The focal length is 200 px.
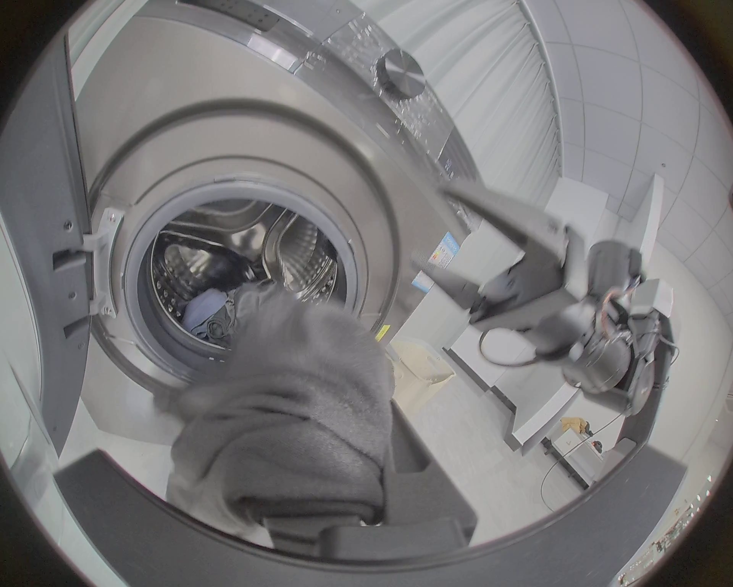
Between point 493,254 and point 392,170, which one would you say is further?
point 493,254

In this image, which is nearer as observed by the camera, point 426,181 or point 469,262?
point 426,181

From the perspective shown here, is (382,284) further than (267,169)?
Yes

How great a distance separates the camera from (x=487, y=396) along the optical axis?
180.8cm

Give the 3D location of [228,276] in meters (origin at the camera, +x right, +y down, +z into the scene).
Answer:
(-0.362, -0.042, 0.458)

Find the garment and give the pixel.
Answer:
[289, 412]

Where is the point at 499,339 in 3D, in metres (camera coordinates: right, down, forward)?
(1.509, 0.538, 1.951)

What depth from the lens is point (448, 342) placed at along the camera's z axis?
2188 mm

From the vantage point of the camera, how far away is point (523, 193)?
138.8 cm

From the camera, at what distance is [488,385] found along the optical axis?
188.7 cm

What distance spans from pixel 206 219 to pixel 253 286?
195 mm

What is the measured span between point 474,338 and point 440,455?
164.2 cm

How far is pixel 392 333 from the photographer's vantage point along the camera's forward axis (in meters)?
0.412

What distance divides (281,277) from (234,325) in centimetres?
21.4

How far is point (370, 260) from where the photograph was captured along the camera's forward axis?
29.2 cm

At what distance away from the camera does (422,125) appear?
0.193 metres

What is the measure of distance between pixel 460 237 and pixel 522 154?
162.7cm

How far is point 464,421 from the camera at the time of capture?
1174 millimetres
